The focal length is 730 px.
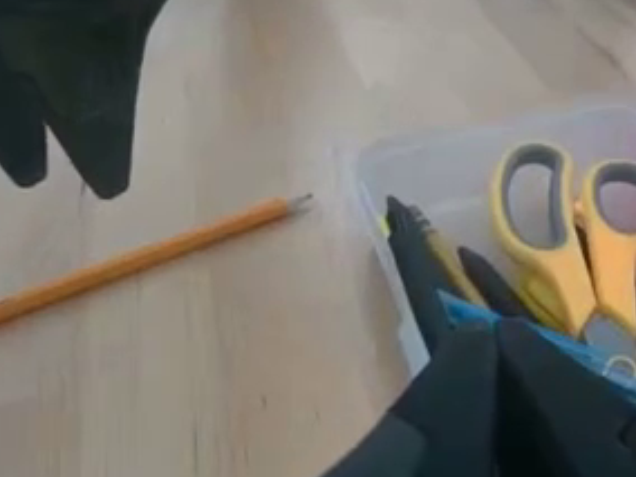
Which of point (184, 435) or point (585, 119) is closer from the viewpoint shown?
point (184, 435)

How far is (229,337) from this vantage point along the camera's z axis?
27.8cm

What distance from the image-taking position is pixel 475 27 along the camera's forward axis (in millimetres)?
442

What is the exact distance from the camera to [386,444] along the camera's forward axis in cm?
6.8

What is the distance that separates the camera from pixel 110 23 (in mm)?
228

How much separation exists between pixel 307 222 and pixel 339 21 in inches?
7.65

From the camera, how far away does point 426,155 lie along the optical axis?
0.302m

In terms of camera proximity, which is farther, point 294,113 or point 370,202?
point 294,113

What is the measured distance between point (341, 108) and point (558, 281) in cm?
17.8

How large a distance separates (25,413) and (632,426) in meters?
0.237

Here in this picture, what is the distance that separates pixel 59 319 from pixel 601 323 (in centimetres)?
20.2

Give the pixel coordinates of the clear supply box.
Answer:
[388,200]

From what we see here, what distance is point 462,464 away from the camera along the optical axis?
63 mm

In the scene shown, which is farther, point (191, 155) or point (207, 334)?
point (191, 155)

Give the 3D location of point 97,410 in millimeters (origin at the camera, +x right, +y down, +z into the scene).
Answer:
(-73, 59, 260)

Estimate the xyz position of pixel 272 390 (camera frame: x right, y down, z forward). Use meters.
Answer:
(-0.015, 0.053, 0.257)

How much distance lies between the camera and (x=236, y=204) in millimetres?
336

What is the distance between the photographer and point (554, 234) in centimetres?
27.1
